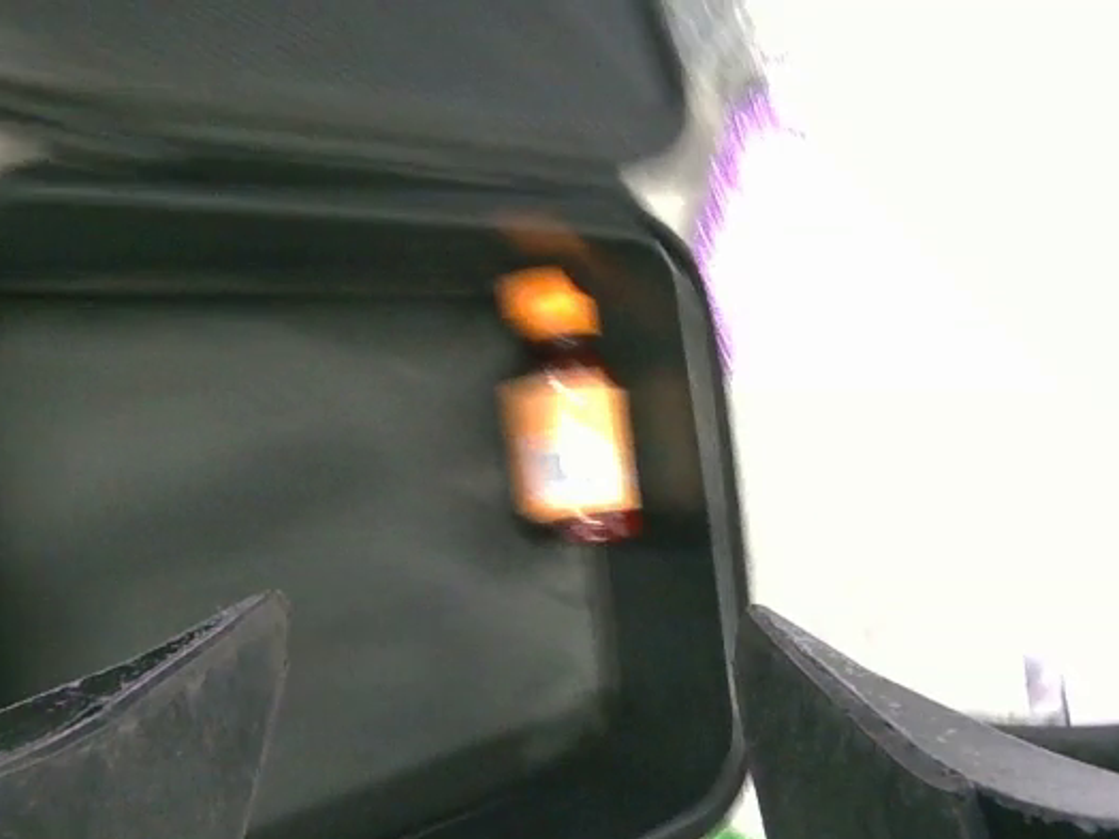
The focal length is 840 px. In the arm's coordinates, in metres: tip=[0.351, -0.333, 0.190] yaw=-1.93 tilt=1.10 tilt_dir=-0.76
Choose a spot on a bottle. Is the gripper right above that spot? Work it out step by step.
Bottle: at (566, 415)
Spot straight below the gripper: (231, 598)
Offset right in the picture: about 0.107 m
Offset up in the picture: about 0.069 m
Picture right, in the arm's axes = (cos(yaw), sin(yaw)) = (cos(-1.93), sin(-1.93)) = (-0.352, -0.936)
Picture up, in the arm's axes = (-sin(yaw), cos(yaw)) = (0.936, -0.352)
Move = offset right * picture right + offset up * picture up = 0.107 * (-0.352, -0.936) + 0.069 * (0.936, -0.352) = (0.027, -0.124) m
Target = tip + move = (0.351, -0.333) + (0.027, -0.124) = (0.378, -0.457) m
Distance to move = sqrt(0.027^2 + (-0.124)^2) = 0.127 m
Lined up (within 0.02 m)? 0.127 >= 0.02, so no
